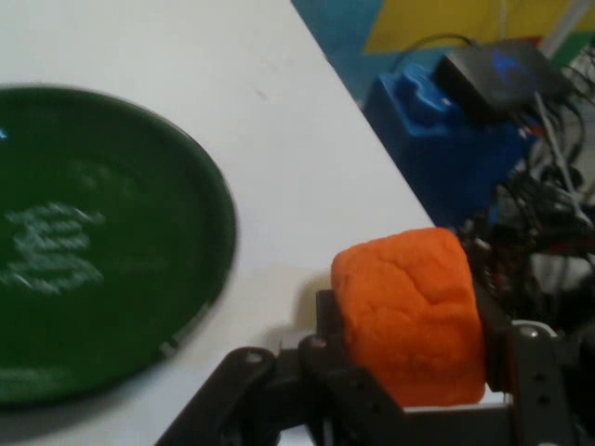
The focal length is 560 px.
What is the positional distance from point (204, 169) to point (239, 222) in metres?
0.04

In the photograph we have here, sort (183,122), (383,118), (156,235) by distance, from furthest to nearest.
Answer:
(383,118), (183,122), (156,235)

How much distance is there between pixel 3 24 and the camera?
442 mm

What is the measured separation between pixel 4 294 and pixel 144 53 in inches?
9.54

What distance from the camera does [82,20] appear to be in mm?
472

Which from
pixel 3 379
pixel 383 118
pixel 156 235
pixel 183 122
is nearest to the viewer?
pixel 3 379

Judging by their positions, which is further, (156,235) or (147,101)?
(147,101)

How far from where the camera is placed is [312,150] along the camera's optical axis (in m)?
0.46

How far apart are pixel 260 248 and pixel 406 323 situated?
9.41 inches

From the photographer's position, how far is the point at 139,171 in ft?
1.27

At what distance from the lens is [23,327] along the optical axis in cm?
30.6

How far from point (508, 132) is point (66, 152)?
824mm

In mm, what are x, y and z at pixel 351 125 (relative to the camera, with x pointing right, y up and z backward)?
(47, 85, -495)

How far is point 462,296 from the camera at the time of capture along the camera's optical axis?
6.26 inches

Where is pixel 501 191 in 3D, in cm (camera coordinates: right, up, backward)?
(27.7, 4.2, -77.2)

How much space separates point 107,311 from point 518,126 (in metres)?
0.81

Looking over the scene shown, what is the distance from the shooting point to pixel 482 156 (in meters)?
1.04

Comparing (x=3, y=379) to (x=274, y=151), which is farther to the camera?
(x=274, y=151)

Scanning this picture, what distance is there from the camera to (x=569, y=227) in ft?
2.12

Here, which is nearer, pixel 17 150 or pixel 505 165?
pixel 17 150

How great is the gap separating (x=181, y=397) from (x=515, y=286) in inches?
21.82

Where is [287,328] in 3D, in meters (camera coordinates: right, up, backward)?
(-0.007, -0.068, -0.358)

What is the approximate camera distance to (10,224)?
0.34 meters
